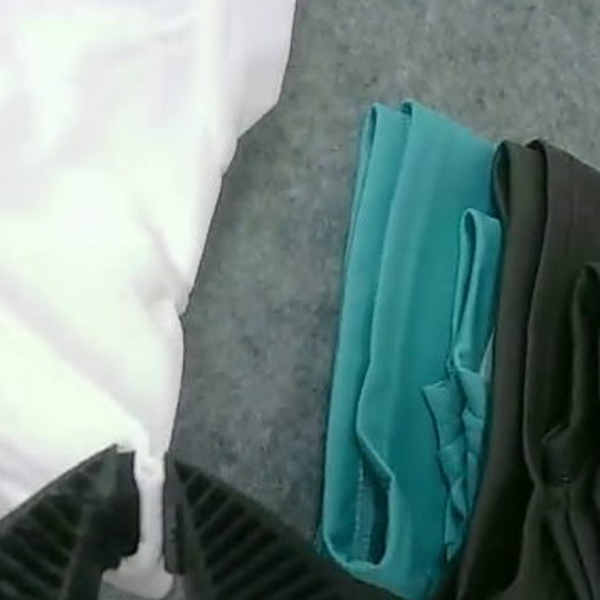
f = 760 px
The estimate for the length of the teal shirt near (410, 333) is 15 centimetres.
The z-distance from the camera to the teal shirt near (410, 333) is 22 centimetres.
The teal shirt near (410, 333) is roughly 5 centimetres across.
